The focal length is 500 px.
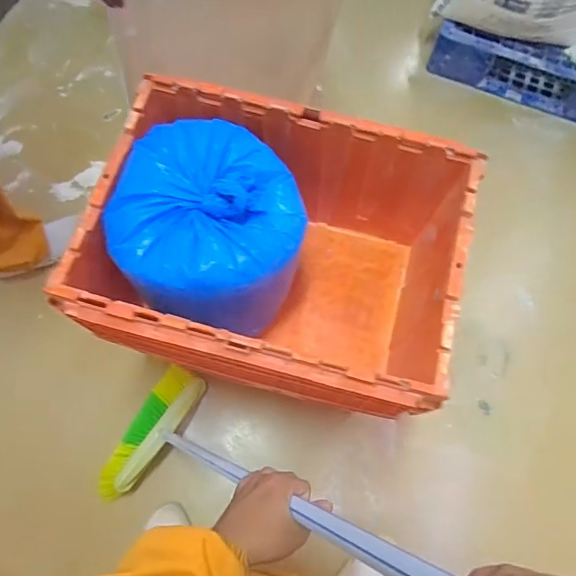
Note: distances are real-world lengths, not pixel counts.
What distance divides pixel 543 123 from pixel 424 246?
3.493ft

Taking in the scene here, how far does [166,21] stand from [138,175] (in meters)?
0.320

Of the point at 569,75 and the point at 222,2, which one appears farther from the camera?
the point at 569,75

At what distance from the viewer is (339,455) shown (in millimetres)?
1321

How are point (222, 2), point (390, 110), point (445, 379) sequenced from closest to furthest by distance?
point (445, 379), point (222, 2), point (390, 110)

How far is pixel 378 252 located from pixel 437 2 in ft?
3.418

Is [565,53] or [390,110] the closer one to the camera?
[565,53]

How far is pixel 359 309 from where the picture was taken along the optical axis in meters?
1.074

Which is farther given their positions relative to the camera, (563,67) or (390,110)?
(390,110)

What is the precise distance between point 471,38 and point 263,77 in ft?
2.765

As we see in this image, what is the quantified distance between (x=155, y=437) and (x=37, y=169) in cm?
101.4

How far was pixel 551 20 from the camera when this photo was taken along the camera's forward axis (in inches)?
58.86

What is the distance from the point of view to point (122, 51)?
0.890 metres

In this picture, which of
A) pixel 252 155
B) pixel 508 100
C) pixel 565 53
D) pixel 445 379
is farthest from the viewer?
pixel 508 100

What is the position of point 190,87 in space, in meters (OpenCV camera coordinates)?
(-0.170, -0.349, 0.863)

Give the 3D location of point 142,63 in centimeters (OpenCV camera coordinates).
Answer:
(-26.7, -41.3, 91.2)

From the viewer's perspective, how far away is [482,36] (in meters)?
1.554

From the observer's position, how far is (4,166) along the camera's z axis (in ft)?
5.301

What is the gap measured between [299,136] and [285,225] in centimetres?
19.4

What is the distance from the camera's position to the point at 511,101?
5.703 feet

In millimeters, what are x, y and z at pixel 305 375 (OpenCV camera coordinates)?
(24, 122, 693)

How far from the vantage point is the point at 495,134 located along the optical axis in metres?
1.823

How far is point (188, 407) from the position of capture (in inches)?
48.33
